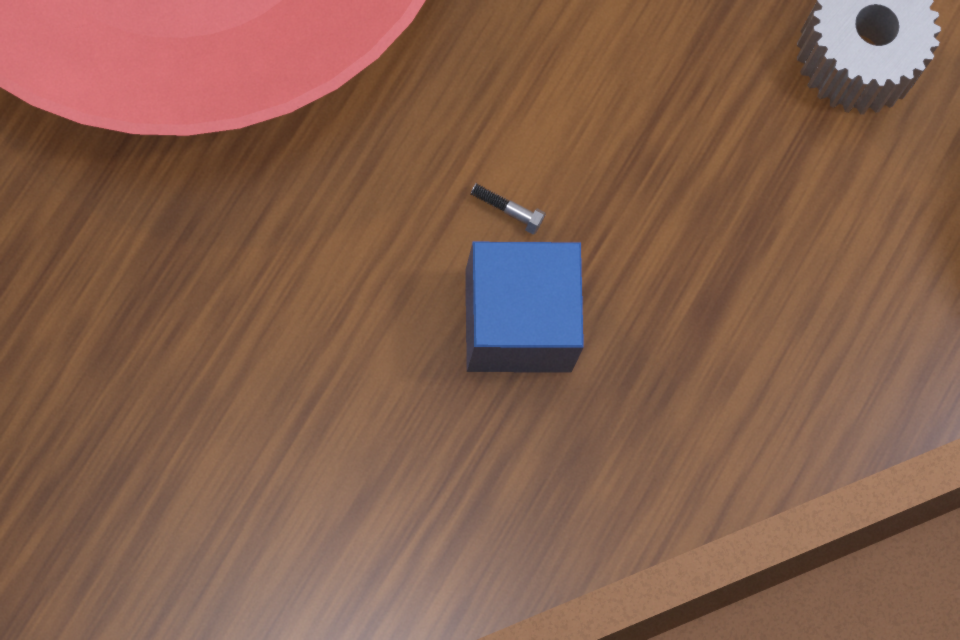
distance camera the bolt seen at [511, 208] 0.652 metres
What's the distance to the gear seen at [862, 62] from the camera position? 0.651 metres
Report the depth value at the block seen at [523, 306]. 0.621 metres
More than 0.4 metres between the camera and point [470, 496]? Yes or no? yes
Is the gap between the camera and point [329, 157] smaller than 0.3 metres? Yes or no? no
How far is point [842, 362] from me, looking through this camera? 0.653 metres
